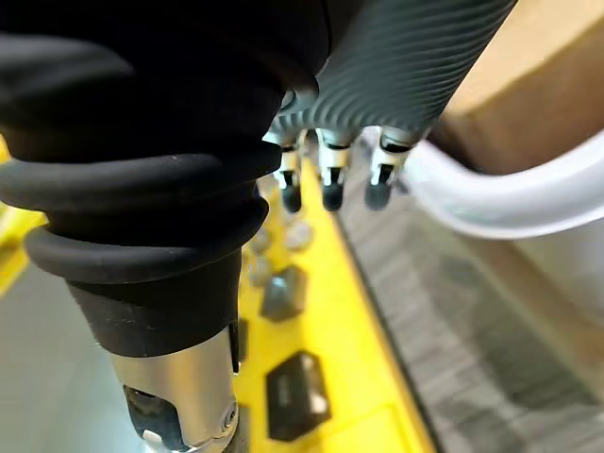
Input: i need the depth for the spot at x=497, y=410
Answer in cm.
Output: approx. 46.2 centimeters
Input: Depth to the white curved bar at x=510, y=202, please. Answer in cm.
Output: approx. 13.4 centimeters
